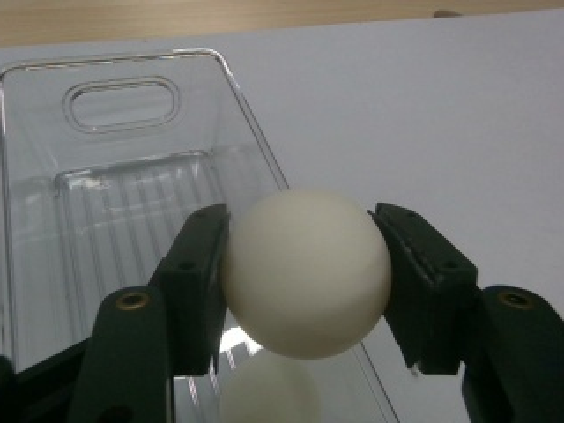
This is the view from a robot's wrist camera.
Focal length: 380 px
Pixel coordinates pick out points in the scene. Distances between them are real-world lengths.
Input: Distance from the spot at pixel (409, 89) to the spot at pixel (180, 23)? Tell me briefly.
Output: Best guess: 20.7 cm.
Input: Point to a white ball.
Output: (305, 268)
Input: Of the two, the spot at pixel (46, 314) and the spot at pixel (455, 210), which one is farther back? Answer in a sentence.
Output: The farther one is the spot at pixel (455, 210).
